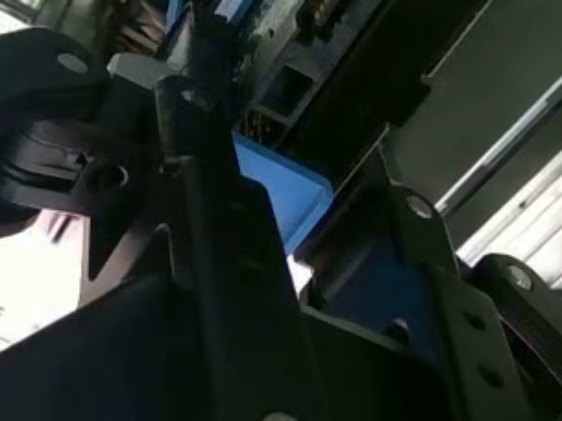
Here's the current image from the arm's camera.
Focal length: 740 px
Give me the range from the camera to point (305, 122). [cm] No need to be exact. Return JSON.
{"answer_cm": 14}
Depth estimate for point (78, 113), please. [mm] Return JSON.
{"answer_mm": 109}
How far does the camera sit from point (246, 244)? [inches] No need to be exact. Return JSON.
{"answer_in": 4}
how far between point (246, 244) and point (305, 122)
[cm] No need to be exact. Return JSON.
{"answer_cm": 5}
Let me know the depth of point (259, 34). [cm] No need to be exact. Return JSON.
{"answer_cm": 14}
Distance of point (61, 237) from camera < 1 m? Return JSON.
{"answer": true}
